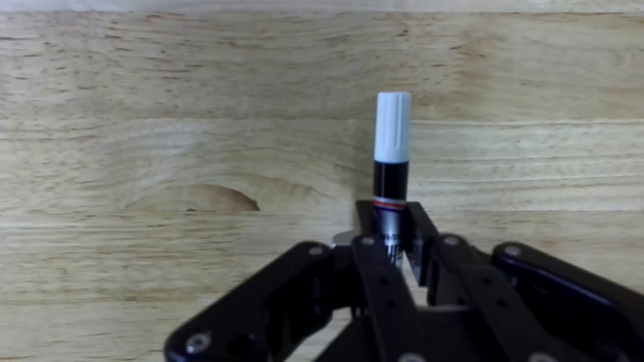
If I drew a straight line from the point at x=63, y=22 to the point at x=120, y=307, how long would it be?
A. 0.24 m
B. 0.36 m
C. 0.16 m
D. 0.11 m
C.
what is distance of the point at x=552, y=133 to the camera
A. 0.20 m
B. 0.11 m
A.
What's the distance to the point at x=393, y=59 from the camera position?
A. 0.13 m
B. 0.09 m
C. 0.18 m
C.
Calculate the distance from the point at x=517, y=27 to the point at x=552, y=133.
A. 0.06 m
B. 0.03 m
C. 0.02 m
A.
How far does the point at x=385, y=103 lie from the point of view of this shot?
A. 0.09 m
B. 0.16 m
B.
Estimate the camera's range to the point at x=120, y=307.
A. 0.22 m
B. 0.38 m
A.
